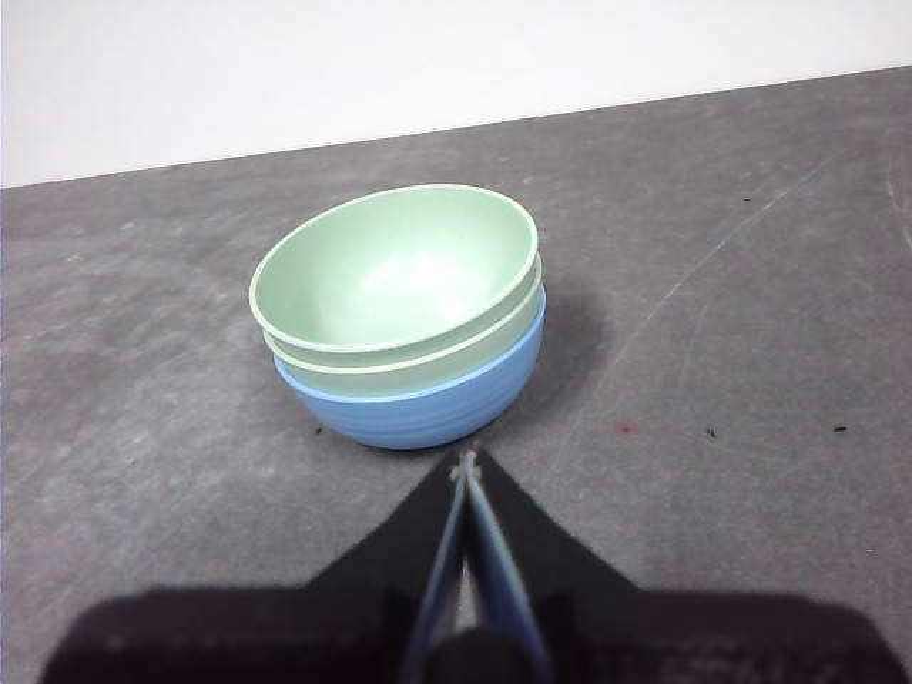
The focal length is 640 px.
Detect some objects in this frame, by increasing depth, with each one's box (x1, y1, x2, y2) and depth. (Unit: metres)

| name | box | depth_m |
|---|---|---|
| light green bowl | [264, 259, 543, 396] | 0.259 |
| blue bowl | [274, 292, 546, 449] | 0.274 |
| light green bowl | [249, 185, 537, 368] | 0.364 |

